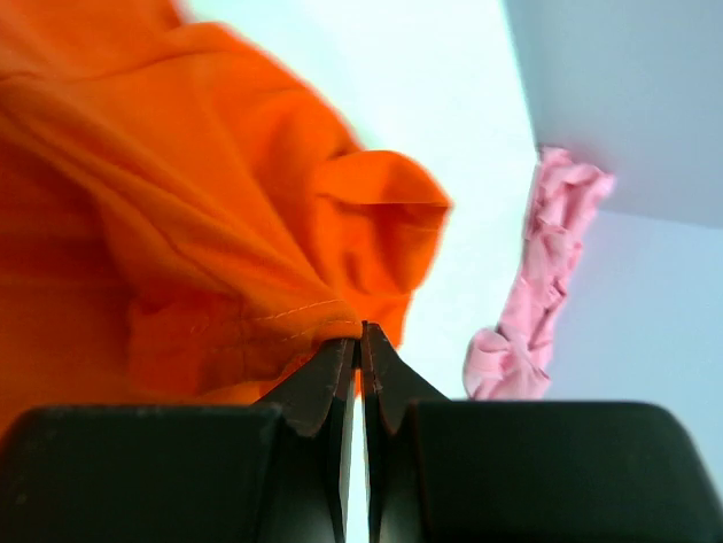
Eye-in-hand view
Say the depth of the sleeve at (324, 316). Tell me briefly.

13.0 cm, roughly.

Is point (197, 56) farther from the camera than point (686, 384)? Reply YES or NO.

NO

distance camera point (146, 101)
Tell me briefly.

Depth: 11.5 cm.

Is the camera more than 20 cm away from point (55, 185)? Reply YES or NO.

NO

the depth at point (613, 35)? Tell me briefly.

Approximately 31.8 cm.

